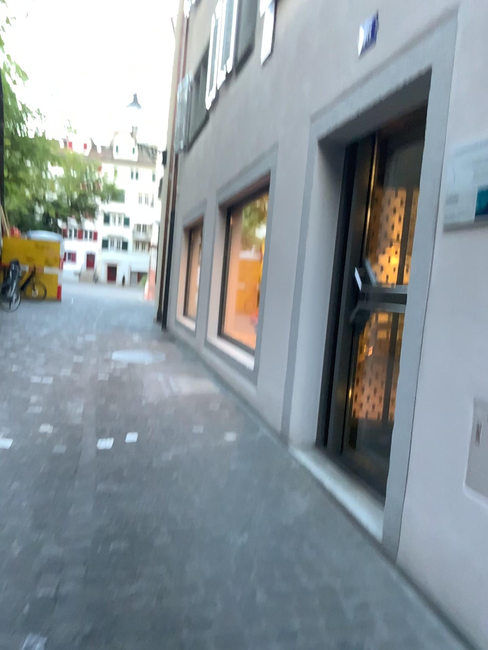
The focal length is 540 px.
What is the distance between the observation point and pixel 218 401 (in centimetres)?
498

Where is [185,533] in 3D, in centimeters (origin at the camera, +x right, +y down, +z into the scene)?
(-26, 99, 250)

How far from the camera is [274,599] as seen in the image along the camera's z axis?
80.8 inches

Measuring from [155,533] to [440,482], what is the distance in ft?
4.21

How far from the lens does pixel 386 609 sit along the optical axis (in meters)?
2.03

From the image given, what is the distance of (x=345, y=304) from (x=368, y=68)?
139cm

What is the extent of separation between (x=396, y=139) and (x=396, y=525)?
7.49 feet

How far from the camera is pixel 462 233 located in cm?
201

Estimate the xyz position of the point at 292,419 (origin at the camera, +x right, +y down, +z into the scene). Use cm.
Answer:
(34, 69, 374)

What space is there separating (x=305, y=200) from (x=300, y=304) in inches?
28.5

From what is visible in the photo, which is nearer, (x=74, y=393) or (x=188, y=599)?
(x=188, y=599)

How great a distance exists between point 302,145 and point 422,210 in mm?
1829

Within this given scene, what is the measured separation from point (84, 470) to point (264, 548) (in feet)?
4.26

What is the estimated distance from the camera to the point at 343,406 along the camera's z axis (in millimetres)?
3715

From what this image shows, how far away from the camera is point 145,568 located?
2211 mm

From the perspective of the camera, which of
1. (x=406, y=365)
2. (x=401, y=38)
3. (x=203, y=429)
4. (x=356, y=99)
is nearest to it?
(x=406, y=365)

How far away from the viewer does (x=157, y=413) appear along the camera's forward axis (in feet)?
14.5

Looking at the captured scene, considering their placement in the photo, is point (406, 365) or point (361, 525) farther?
point (361, 525)

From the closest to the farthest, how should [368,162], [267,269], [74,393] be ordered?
[368,162] → [267,269] → [74,393]

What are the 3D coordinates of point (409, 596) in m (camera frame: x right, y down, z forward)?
(0.64, 1.07, 2.10)

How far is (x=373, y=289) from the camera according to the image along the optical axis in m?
3.46

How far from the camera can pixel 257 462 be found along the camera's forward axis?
3.46m

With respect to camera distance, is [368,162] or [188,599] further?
[368,162]
